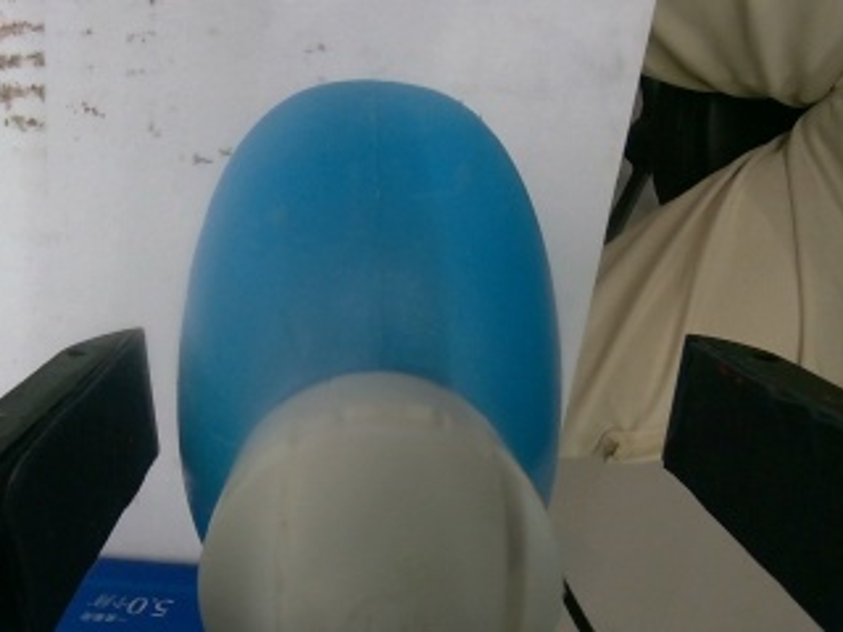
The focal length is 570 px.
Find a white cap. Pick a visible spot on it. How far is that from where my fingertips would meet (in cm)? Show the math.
Where the fingertips would meet: at (402, 350), depth ~ 11.2 cm
White cap: at (333, 514), depth ~ 4.0 cm
Ahead = object depth - fingertip depth = 4.0 - 11.2 = -7.2 cm
Right of the fingertips ~ -1.2 cm
Down from the fingertips ~ 0.7 cm
Total distance = sqrt(ahead**2 + right**2 + down**2) = sqrt((-7.2)**2 + (-1.2)**2 + 0.7**2) = 7.3 cm
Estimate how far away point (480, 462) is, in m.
0.051
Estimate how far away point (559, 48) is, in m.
0.211
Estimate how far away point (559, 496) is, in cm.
96.0
